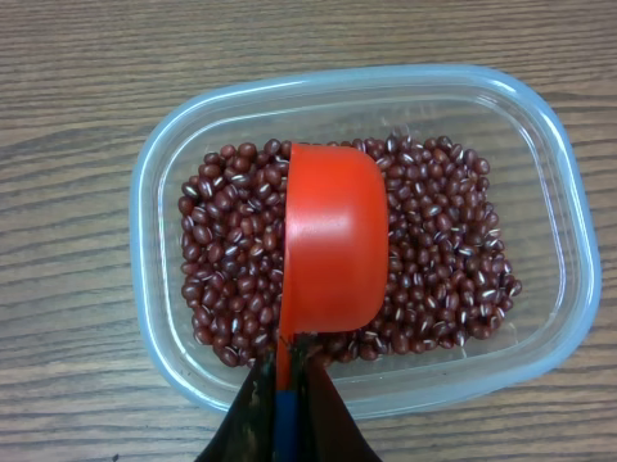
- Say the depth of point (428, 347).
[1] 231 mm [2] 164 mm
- 2
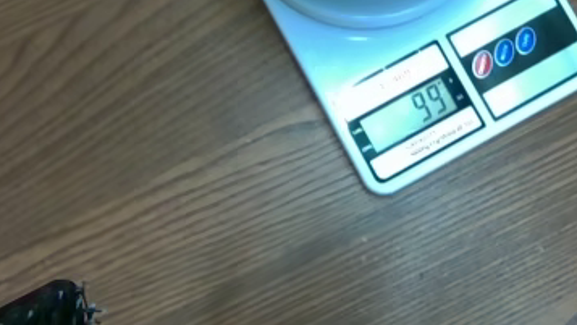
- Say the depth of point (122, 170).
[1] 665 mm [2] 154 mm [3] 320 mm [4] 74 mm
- 3
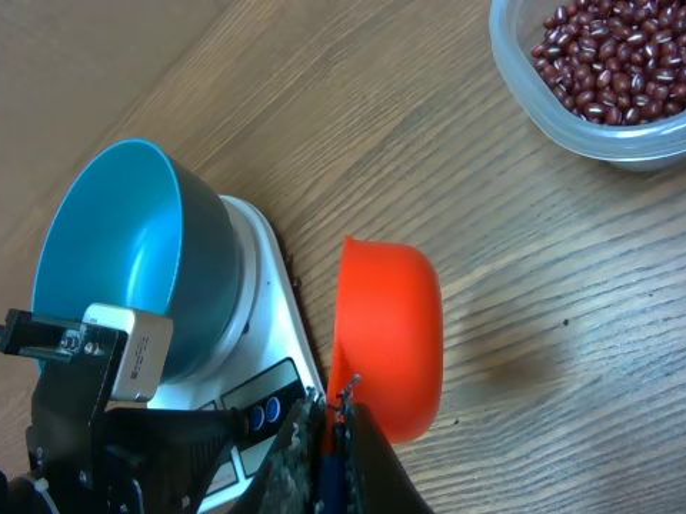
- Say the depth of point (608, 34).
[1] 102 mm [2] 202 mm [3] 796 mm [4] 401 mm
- 2
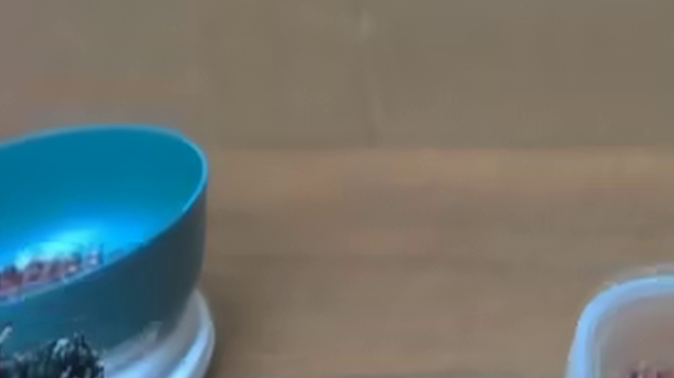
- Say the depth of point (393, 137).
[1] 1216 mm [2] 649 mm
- 2
